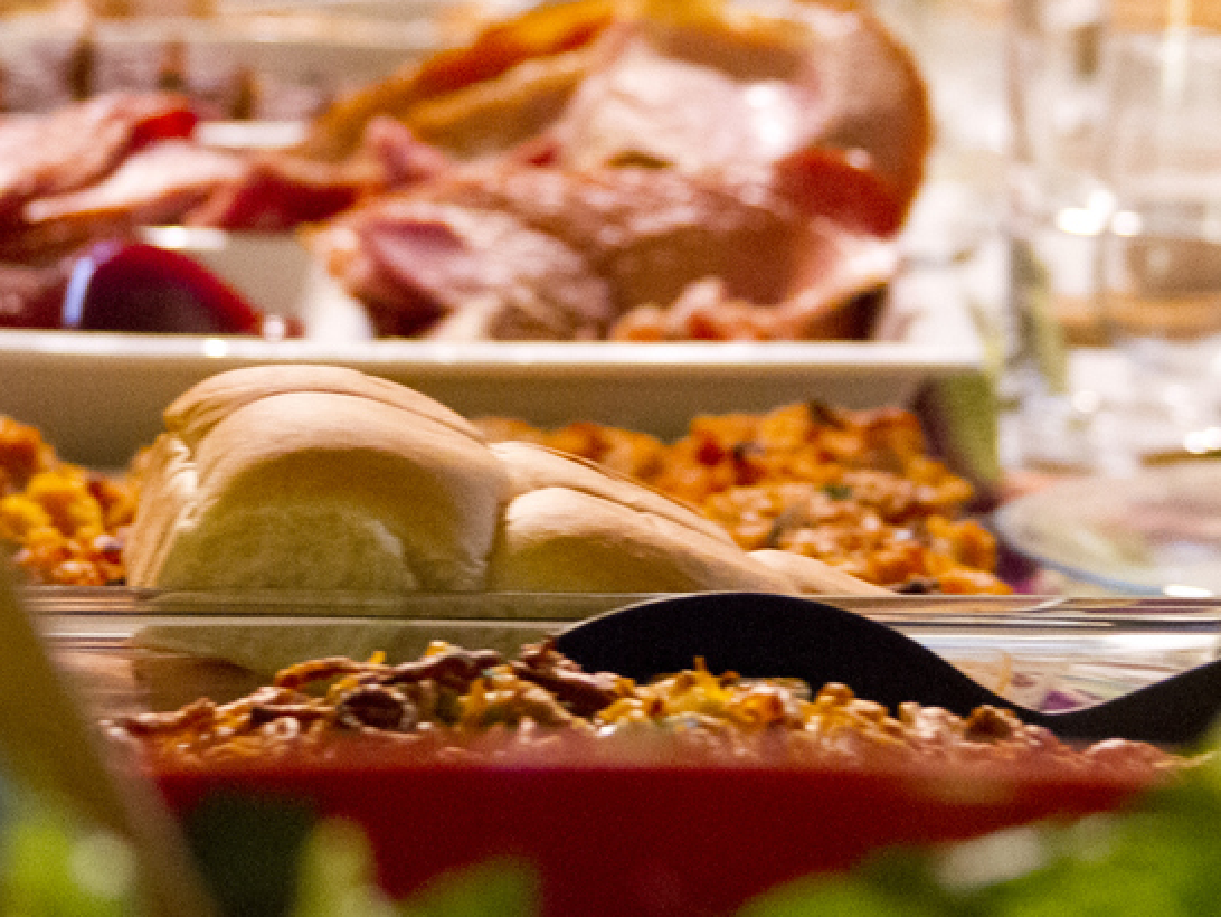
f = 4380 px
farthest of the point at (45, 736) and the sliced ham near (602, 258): The sliced ham near (602, 258).
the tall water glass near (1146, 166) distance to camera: 1.236 m.
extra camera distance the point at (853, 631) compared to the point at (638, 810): 0.161 m.
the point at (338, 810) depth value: 0.630 m.
